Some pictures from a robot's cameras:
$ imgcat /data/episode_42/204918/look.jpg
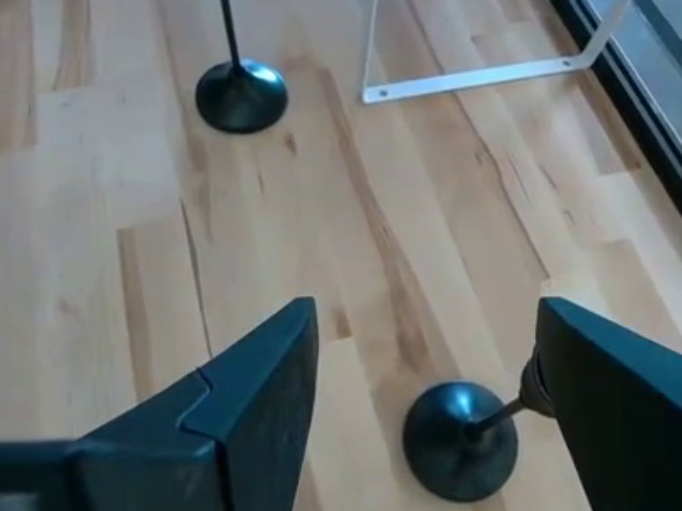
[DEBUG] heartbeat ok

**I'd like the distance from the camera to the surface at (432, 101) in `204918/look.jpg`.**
442 millimeters

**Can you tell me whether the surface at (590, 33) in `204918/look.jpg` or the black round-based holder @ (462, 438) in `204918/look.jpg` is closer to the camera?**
the black round-based holder @ (462, 438) in `204918/look.jpg`

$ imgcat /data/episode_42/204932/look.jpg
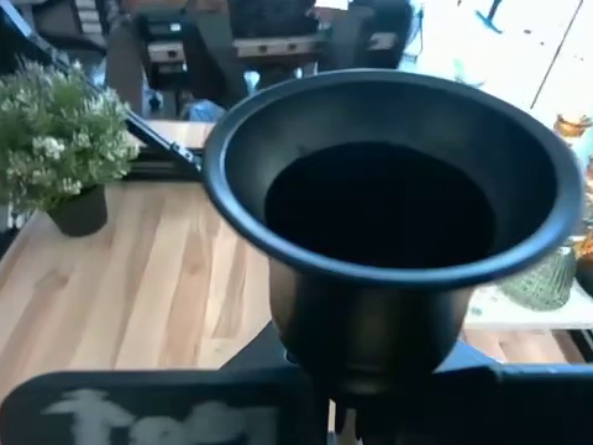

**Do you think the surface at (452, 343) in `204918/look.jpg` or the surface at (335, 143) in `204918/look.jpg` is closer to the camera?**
the surface at (452, 343) in `204918/look.jpg`

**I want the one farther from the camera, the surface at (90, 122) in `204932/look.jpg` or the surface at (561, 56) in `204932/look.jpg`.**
the surface at (561, 56) in `204932/look.jpg`

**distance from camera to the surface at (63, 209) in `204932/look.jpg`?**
521 millimeters

